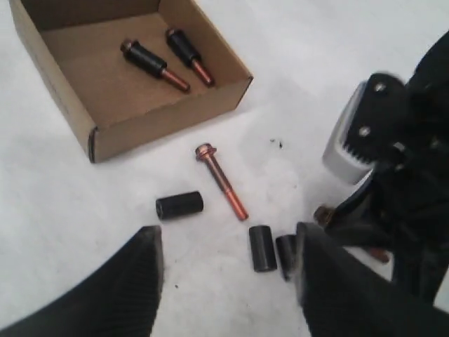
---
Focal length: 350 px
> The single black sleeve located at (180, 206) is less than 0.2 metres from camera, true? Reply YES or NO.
NO
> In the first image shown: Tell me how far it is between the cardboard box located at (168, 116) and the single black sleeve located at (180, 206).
0.069 metres
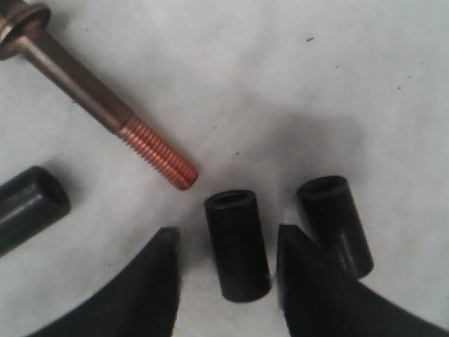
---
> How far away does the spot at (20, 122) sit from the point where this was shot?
0.106 metres
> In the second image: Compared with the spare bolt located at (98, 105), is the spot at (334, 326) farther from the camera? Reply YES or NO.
NO
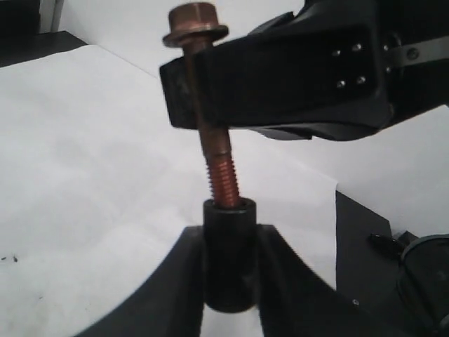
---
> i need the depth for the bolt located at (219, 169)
0.111 metres
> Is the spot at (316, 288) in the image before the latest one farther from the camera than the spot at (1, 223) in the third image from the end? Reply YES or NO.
NO
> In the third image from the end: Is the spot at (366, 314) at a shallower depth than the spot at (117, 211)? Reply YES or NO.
YES
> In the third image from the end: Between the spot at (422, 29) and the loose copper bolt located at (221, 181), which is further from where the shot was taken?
the spot at (422, 29)
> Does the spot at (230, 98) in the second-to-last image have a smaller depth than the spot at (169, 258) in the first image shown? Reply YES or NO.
YES
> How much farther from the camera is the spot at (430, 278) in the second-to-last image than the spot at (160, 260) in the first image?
0.030 metres
